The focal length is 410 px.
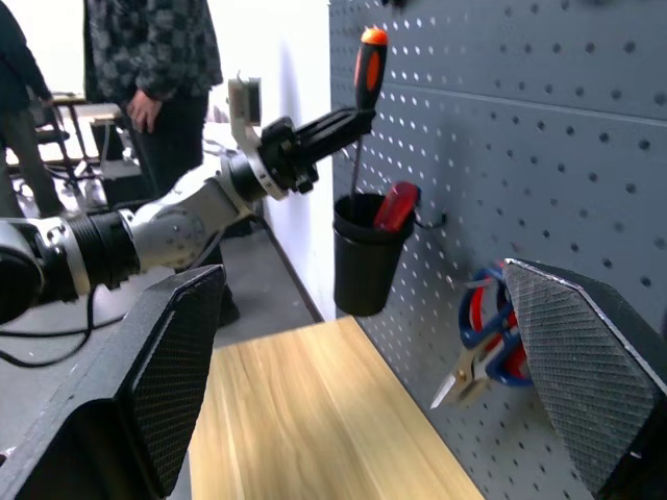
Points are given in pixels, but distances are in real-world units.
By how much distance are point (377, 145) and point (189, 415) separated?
18.86 inches

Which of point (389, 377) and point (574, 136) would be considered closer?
point (574, 136)

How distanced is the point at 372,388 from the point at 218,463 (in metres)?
0.215

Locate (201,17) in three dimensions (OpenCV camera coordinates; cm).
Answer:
(-32.9, -60.7, 106.2)

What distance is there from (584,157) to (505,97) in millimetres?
79

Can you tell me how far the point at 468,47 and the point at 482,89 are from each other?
37 mm

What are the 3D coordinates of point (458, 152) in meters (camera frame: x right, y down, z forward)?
(0.117, -0.088, 0.370)

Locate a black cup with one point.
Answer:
(365, 261)

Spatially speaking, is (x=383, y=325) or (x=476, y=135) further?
(x=383, y=325)

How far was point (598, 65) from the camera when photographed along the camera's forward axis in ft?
0.773

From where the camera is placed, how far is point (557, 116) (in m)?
0.268

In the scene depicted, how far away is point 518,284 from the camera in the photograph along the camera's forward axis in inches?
3.96

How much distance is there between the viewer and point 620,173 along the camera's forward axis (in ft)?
0.777

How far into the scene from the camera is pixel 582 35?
9.48 inches

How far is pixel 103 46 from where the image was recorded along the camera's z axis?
1.040 metres

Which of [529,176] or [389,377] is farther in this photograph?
[389,377]

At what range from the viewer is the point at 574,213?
0.891 feet

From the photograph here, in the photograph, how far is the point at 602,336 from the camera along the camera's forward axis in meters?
0.069

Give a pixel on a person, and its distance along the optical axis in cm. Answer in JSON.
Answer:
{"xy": [157, 63], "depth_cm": 104.8}
